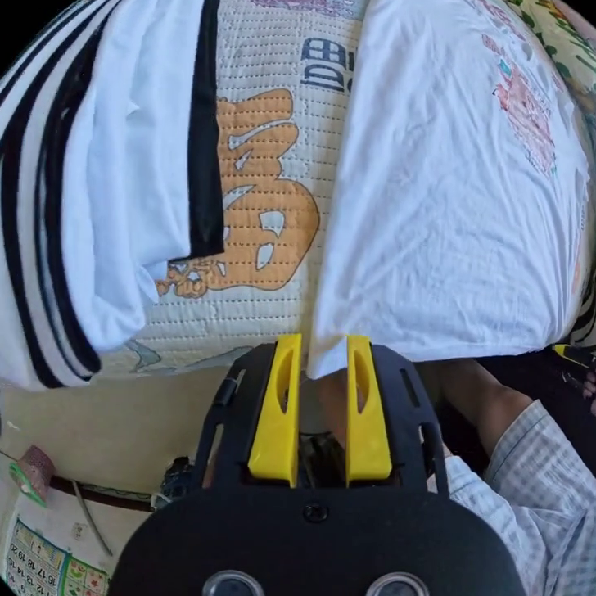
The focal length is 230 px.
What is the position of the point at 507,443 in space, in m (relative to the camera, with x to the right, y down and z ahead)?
(0.405, 0.268, 0.263)

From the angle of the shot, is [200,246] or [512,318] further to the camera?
[512,318]

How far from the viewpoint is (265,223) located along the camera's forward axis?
165mm

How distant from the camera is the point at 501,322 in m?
0.238

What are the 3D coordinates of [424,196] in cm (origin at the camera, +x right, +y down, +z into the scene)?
(11.0, -9.5, 17.9)

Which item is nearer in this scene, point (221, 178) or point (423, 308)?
point (221, 178)

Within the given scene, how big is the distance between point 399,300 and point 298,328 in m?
0.094

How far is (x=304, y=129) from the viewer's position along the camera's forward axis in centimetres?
15.3

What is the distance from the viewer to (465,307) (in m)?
0.214

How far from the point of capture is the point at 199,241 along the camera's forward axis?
0.147 metres

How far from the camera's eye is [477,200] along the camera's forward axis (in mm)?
191

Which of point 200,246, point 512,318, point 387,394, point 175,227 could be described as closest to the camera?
point 387,394

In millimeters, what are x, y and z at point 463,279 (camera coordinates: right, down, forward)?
(174, -25, 205)

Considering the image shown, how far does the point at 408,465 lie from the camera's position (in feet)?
0.168

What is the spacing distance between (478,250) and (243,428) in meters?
0.273

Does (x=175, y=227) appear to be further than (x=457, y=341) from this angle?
No

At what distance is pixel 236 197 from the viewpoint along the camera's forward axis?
6.26 inches

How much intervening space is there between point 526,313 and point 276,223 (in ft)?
1.251

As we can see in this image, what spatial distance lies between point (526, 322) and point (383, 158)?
34.2cm

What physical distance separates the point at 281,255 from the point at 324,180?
6.7 cm

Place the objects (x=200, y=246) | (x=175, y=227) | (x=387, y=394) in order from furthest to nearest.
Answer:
1. (x=200, y=246)
2. (x=175, y=227)
3. (x=387, y=394)

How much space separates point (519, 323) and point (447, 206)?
239 millimetres

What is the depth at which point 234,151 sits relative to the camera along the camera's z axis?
0.151 m
